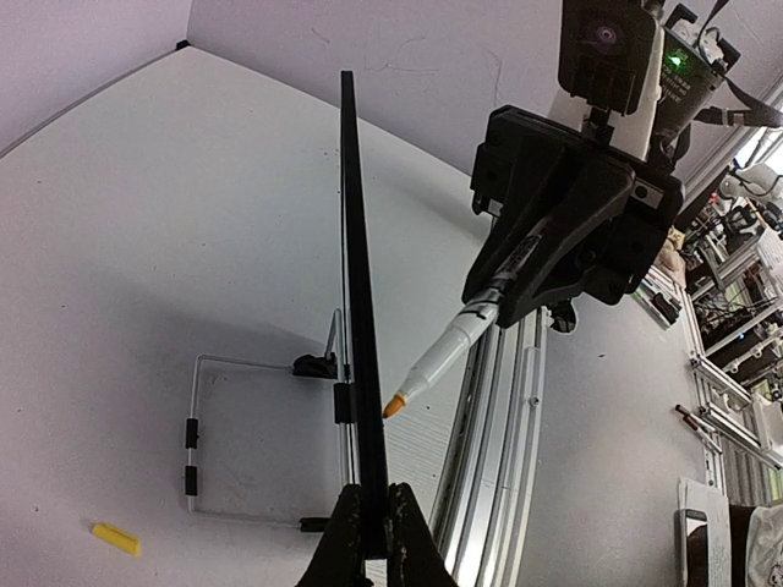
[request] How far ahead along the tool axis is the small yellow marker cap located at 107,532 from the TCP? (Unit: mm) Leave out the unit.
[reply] 76
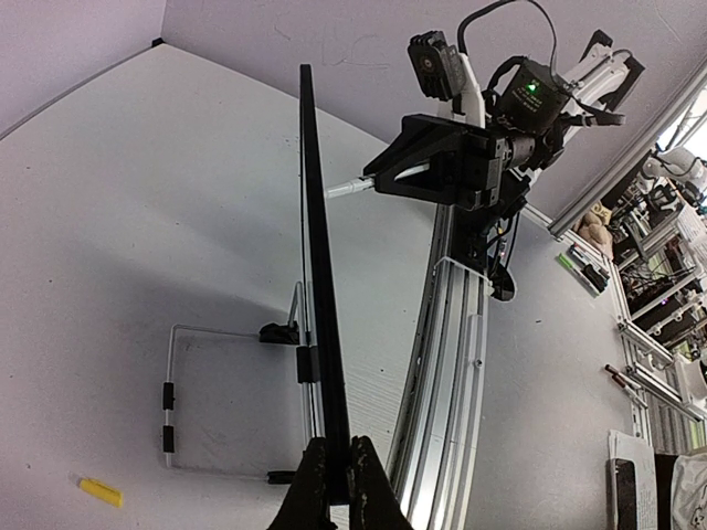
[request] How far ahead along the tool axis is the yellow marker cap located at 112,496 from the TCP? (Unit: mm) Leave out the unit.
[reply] 68
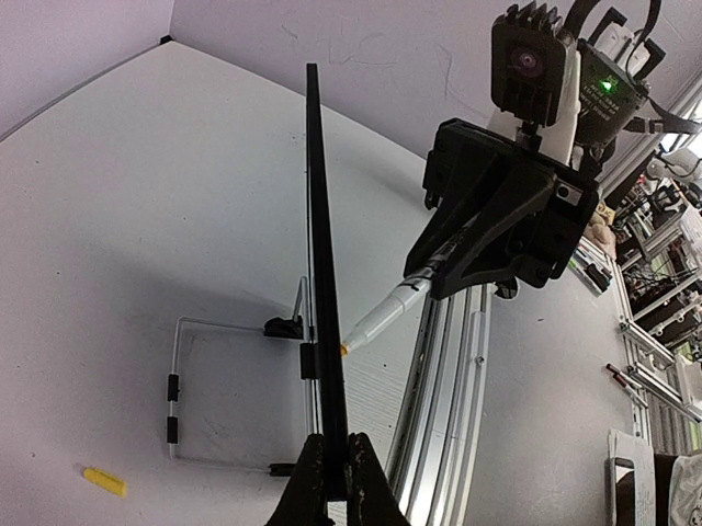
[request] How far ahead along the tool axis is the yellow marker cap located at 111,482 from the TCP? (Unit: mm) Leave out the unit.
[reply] 78
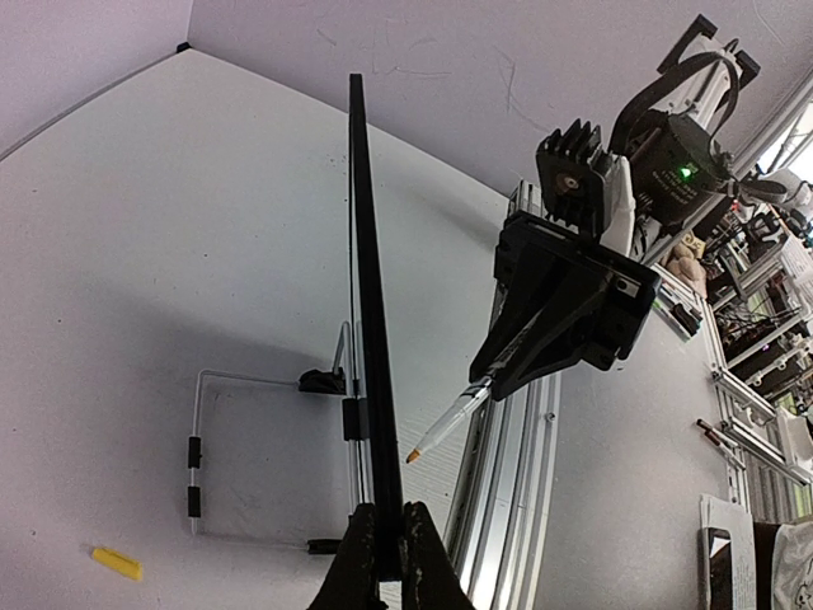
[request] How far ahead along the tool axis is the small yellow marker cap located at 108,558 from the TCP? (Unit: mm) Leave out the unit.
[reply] 70
